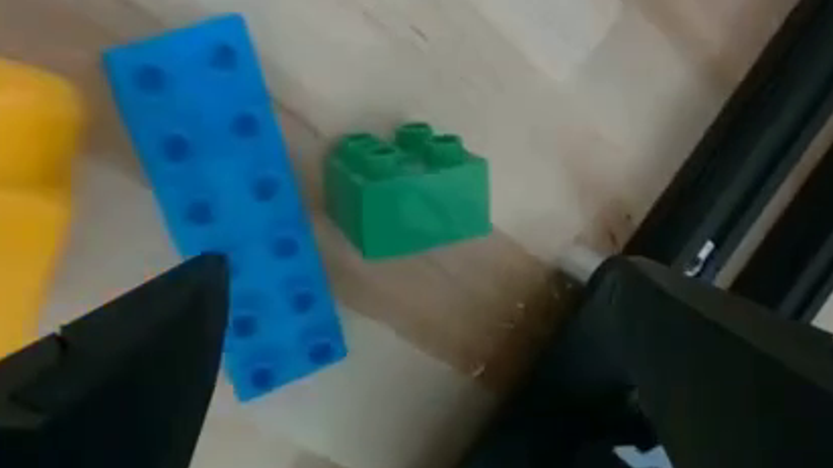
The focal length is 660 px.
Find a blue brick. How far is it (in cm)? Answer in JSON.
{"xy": [185, 75], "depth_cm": 14.3}
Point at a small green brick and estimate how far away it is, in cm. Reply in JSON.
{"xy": [406, 183], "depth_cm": 15.1}
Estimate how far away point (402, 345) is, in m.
0.199
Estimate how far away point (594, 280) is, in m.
0.190
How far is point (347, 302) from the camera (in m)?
0.188
